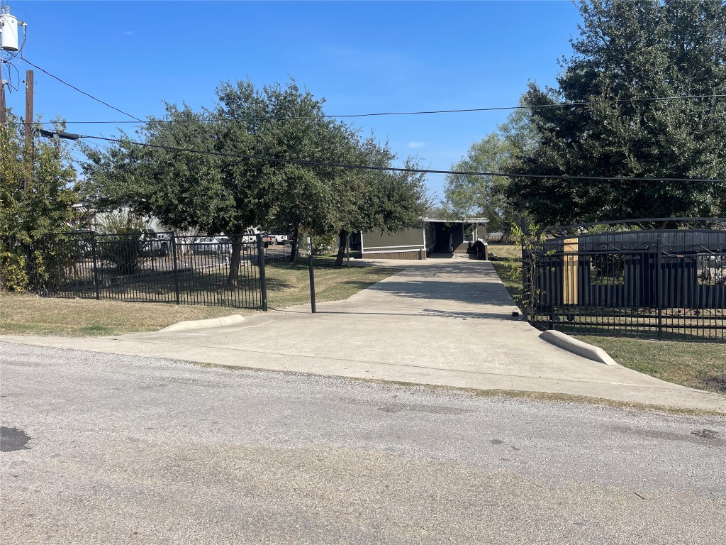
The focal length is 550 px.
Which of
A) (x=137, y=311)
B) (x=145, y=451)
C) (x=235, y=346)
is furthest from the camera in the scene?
(x=137, y=311)

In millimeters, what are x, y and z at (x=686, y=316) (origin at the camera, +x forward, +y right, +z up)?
(10375, 6122, -838)

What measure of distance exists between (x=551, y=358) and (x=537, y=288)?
303 centimetres

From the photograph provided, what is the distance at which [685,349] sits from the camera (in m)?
9.77

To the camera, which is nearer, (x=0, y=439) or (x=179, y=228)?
(x=0, y=439)

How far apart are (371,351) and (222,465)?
16.9 ft

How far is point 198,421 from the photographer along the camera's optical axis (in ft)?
18.1

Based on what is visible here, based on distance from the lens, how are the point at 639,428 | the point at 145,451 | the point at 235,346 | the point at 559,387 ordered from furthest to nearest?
the point at 235,346, the point at 559,387, the point at 639,428, the point at 145,451

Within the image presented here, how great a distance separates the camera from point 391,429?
17.7 ft

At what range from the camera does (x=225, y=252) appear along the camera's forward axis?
1583 centimetres

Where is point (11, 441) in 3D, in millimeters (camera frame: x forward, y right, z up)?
(4918, -3150, -1510)

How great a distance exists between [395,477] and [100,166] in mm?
15748

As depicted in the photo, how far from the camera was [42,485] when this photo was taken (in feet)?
13.3

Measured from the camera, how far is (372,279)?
2503 cm

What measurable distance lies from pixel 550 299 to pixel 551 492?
790 centimetres

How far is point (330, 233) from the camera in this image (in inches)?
1226

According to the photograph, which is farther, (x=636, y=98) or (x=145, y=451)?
(x=636, y=98)

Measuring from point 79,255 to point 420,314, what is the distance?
1012 centimetres

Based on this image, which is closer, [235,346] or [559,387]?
[559,387]

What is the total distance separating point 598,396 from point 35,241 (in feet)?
50.7

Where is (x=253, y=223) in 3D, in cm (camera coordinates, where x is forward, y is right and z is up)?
(1812, -362, 160)

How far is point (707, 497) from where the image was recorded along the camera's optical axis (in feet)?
13.1

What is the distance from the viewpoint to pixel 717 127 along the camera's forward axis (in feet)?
47.7
